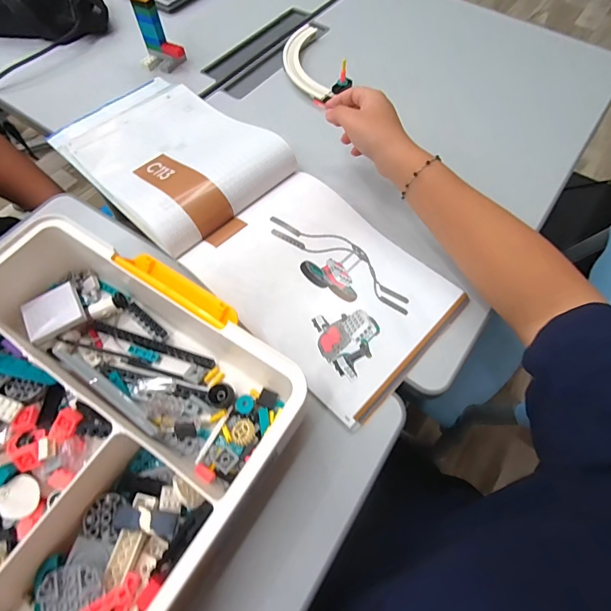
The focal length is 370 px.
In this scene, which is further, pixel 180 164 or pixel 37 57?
pixel 37 57

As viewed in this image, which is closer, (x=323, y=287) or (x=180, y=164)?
(x=323, y=287)

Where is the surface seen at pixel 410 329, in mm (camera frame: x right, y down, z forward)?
(107, 25, 383)

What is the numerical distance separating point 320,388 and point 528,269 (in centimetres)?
21.4

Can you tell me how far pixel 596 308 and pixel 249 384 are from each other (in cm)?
29.2

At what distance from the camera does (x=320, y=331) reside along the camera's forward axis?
1.251ft

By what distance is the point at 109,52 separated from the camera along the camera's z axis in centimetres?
63.0

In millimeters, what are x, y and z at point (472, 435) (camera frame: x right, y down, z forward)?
(415, 323, 928)

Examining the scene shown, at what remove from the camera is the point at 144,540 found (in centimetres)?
28.0

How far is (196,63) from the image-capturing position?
0.613 m

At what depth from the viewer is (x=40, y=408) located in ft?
1.073

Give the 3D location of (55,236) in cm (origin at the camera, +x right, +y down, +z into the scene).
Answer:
(-25.0, -6.9, 37.3)

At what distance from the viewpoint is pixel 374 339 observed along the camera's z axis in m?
0.377

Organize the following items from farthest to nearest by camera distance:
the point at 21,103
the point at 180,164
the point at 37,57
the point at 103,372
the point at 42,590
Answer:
the point at 37,57, the point at 21,103, the point at 180,164, the point at 103,372, the point at 42,590

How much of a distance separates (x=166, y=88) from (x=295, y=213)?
0.322m

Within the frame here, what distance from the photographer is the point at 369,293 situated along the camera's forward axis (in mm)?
403

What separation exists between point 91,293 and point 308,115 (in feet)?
1.247

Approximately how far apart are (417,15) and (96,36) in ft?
1.842

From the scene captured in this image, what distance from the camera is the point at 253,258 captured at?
1.332ft

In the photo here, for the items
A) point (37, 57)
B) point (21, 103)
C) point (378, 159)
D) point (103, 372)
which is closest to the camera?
point (103, 372)

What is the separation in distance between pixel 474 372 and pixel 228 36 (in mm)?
720

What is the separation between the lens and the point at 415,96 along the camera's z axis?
2.246 ft

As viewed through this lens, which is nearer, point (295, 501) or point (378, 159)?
point (295, 501)
